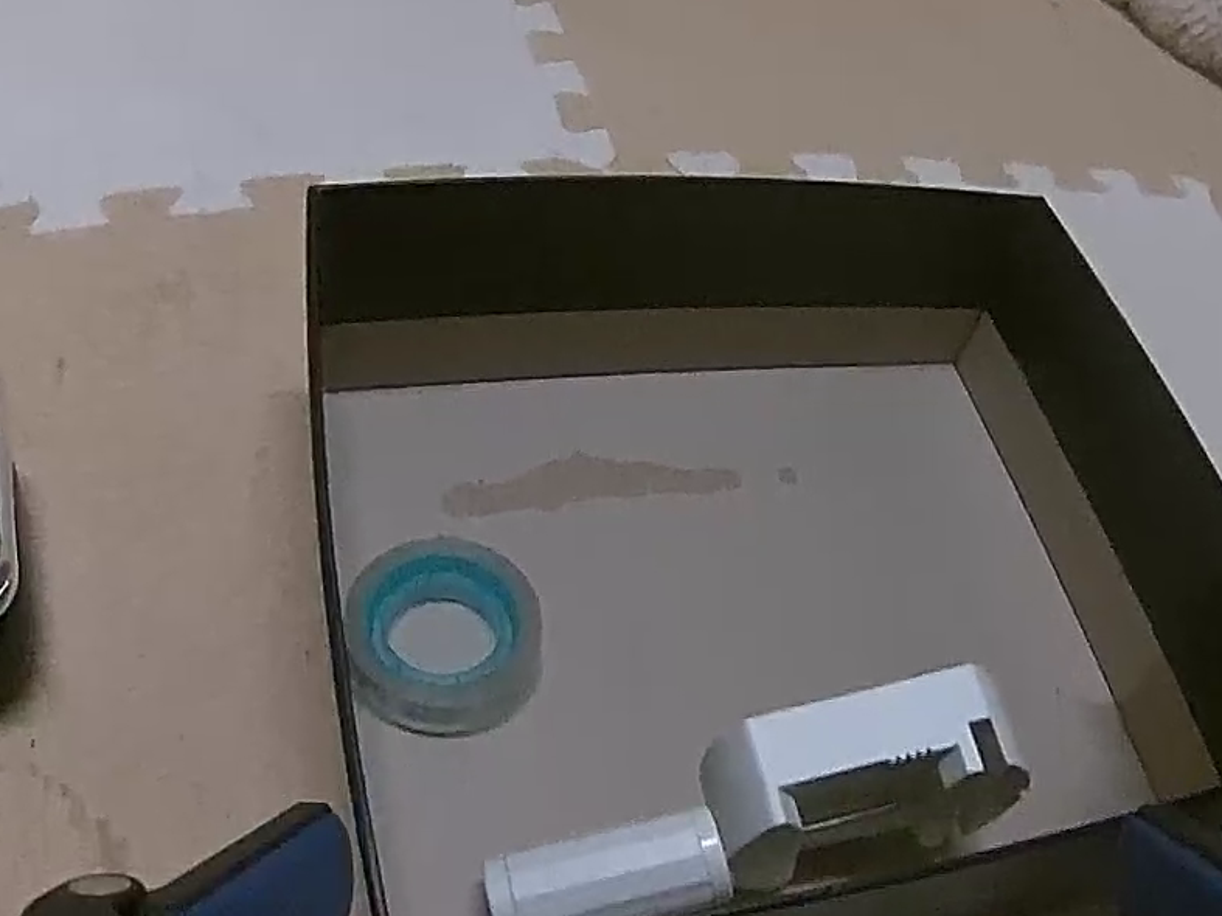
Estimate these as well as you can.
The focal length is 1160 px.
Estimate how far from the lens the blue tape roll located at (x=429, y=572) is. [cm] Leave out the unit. 25.6
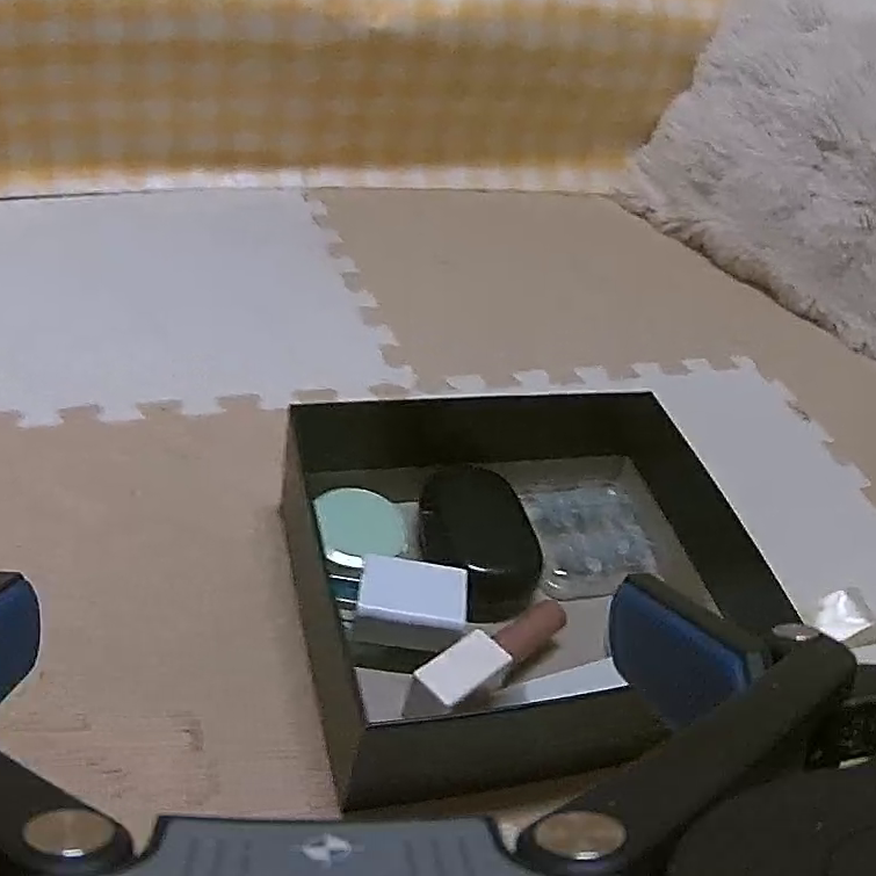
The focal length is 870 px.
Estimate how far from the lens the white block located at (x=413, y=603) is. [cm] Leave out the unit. 35.2
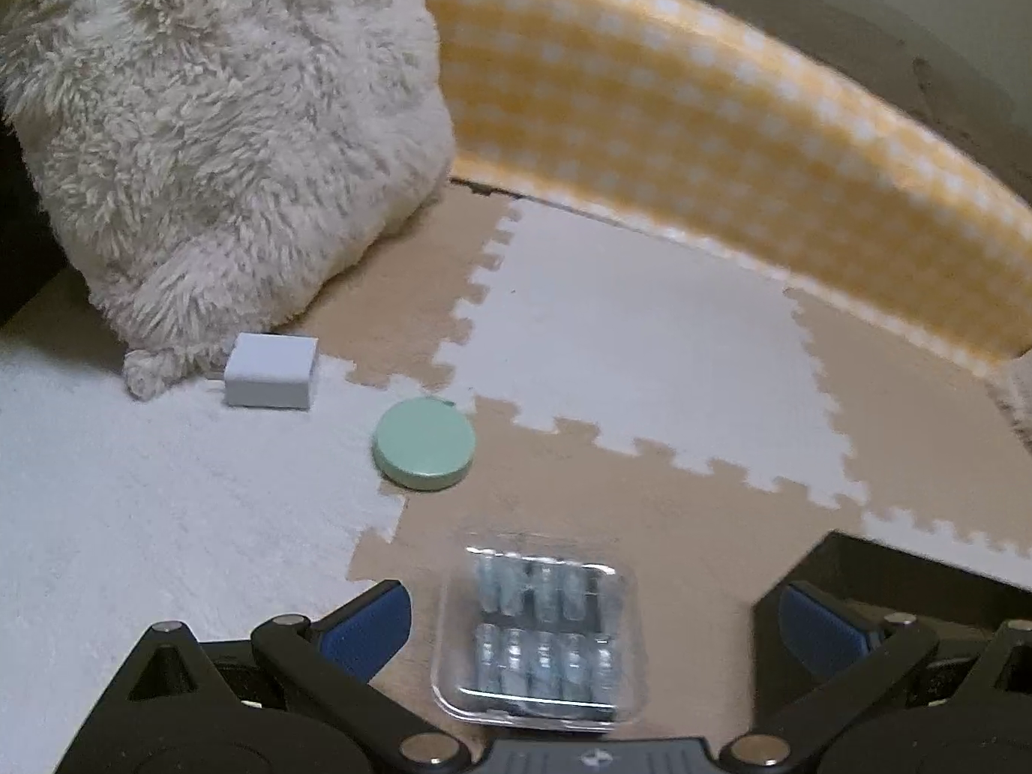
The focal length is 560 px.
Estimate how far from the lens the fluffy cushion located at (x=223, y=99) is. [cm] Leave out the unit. 18.0
